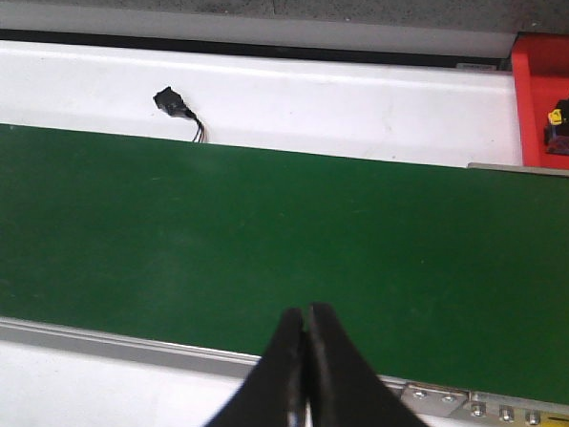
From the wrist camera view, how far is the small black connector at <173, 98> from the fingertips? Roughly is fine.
39 cm in a straight line.
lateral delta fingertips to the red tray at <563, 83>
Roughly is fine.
Roughly 25 cm right.
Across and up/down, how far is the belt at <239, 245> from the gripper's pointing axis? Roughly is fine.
It's 4 cm left and 5 cm down.
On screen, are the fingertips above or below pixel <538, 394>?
The fingertips appear above pixel <538, 394> in the photo.
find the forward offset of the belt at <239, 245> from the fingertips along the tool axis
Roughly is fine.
18 cm ahead.
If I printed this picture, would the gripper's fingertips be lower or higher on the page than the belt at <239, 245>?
The gripper's fingertips are lower in the picture.
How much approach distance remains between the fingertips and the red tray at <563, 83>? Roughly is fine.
Roughly 36 cm.
